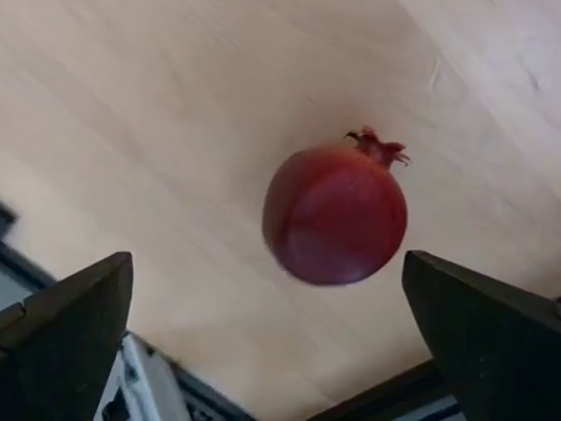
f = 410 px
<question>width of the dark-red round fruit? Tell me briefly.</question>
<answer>44 millimeters wide.</answer>
